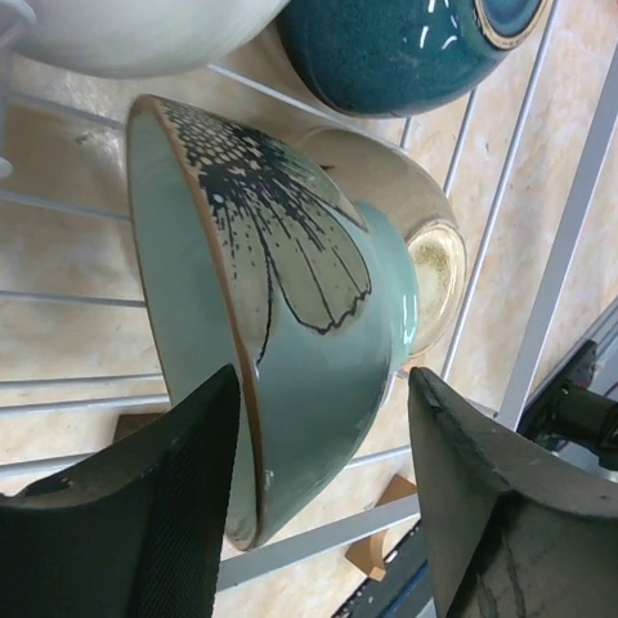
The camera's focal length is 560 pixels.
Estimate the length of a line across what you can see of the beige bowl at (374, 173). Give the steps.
Physical size ~ 9.4 cm
Edges: (345, 130), (452, 318)
Apparent size = sqrt((452 - 345)**2 + (318 - 130)**2) = 216 px
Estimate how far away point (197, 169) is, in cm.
12.0
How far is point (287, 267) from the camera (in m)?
0.121
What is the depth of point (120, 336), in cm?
23.5
